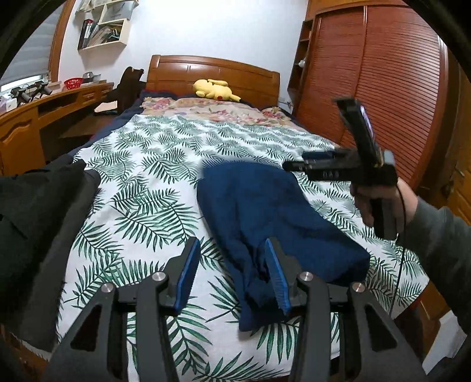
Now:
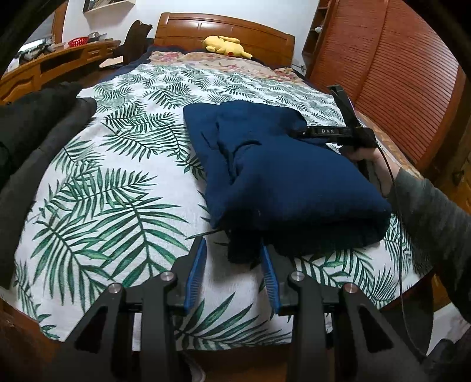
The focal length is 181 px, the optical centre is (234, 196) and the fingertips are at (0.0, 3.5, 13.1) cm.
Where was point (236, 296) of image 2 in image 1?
[242, 353]
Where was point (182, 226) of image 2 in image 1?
[201, 313]
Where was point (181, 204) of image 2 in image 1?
[197, 295]
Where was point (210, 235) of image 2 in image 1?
[223, 316]
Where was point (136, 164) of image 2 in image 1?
[152, 253]
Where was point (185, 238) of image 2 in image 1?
[205, 321]
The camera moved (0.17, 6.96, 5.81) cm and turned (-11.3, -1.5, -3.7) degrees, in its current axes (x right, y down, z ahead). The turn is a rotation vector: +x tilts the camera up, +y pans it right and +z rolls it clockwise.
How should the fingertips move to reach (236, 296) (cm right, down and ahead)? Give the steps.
In image 1: (242, 353)
Lens distortion: too large to triangulate
Depth by eye ≈ 11.1 cm
Right of the camera ≈ 0.1 cm
Down from the camera ≈ 7.0 cm
Offset = (right, down, depth) - fingertips = (0.1, 7.0, 11.1) - (0.0, 3.5, 13.1) = (0.1, 3.5, -2.0) cm
If I closed now, would that point be between the fingertips? no
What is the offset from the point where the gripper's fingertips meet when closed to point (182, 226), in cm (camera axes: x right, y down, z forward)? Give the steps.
In image 1: (201, 313)
Lens distortion: too large to triangulate
Depth by eye ≈ 13.5 cm
Right of the camera ≈ -4.0 cm
Down from the camera ≈ 2.4 cm
Offset = (right, down, depth) - fingertips = (-4.0, 2.4, 13.5) - (0.0, 3.5, 13.1) = (-4.0, -1.1, 0.4) cm
If I closed now, would that point be between the fingertips? maybe
